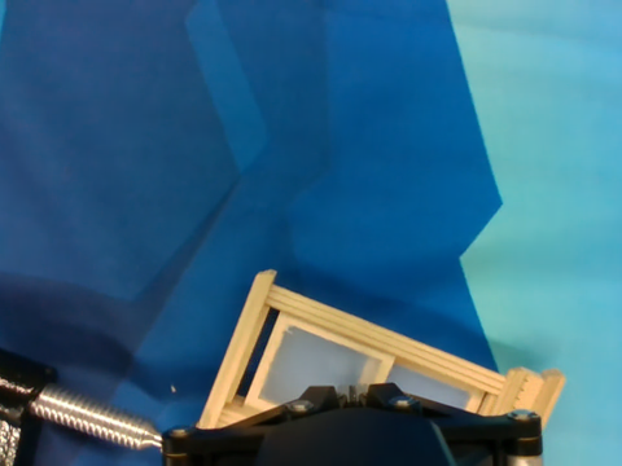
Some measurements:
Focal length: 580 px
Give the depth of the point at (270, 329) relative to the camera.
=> 0.282 metres
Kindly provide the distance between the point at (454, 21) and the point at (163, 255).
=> 0.172 metres
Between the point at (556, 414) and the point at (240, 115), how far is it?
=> 0.210 metres
